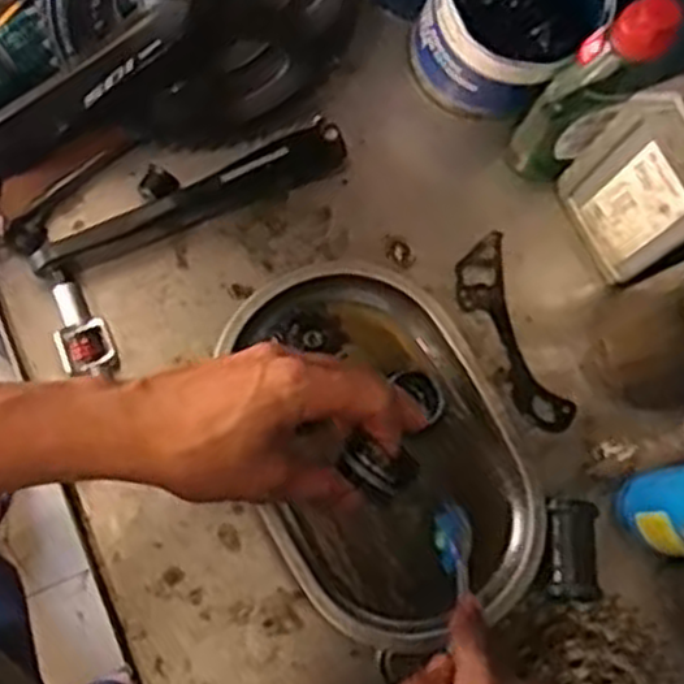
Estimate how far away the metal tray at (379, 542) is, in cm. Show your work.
Edge pixels: (263, 289), (442, 643)
Real span: about 23.6 cm
Apparent span = sqrt((442 - 263)^2 + (643 - 289)^2) = 397 px
Focal length: about 960 px
Distance = focal length * real span / apparent span = 960 * 23.6 / 397 = 57.1 cm
